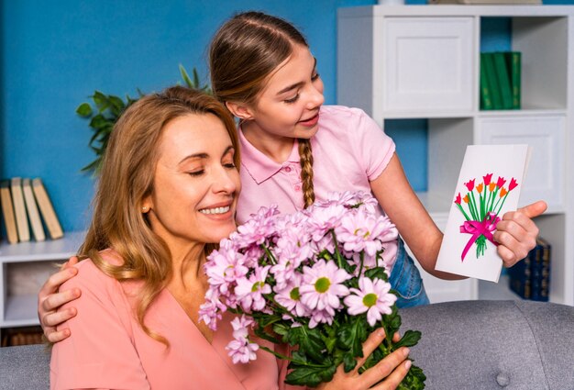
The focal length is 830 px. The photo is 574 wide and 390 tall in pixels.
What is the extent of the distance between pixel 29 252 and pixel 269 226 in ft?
7.54

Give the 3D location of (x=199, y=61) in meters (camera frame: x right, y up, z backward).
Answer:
(-0.40, 0.61, -3.81)

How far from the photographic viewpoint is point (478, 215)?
5.45 feet

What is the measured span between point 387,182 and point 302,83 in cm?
36

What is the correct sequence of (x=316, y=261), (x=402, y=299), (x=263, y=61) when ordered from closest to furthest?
(x=316, y=261) < (x=263, y=61) < (x=402, y=299)

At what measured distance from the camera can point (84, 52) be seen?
372 cm

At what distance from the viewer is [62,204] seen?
3.77m

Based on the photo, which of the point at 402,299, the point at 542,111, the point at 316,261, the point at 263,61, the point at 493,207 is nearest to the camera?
the point at 316,261

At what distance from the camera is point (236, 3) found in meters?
3.81

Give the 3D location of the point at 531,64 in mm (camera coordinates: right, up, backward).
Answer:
(1162, 619, -3951)

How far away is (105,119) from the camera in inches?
145

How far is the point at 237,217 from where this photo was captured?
2.15 metres

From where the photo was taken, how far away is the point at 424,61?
140 inches

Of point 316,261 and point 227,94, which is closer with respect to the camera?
point 316,261

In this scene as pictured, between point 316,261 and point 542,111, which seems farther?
point 542,111

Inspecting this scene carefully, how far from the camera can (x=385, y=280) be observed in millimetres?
1305

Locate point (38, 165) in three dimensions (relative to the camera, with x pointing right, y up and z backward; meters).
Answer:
(-1.11, 0.13, -3.73)

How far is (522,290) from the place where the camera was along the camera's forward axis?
3.87 meters

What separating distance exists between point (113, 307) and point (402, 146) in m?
2.63

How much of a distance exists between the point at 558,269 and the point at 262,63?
7.83 feet

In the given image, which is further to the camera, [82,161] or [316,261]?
[82,161]

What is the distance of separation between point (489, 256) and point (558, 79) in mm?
2381

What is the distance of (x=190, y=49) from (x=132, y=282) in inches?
90.6
